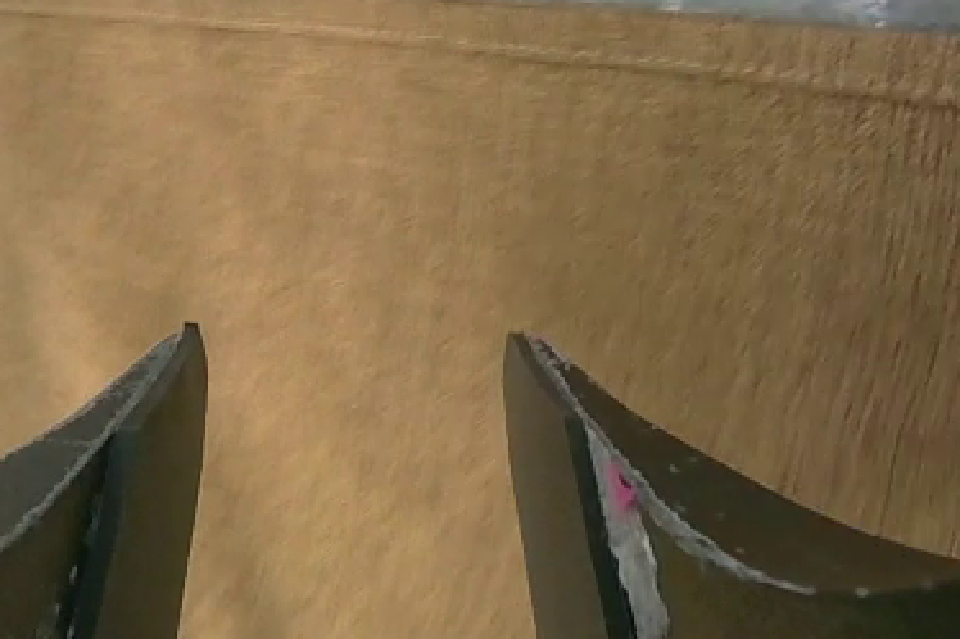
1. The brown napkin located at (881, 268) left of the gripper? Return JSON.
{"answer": false}
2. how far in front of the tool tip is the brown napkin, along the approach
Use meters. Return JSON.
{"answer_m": 0.011}
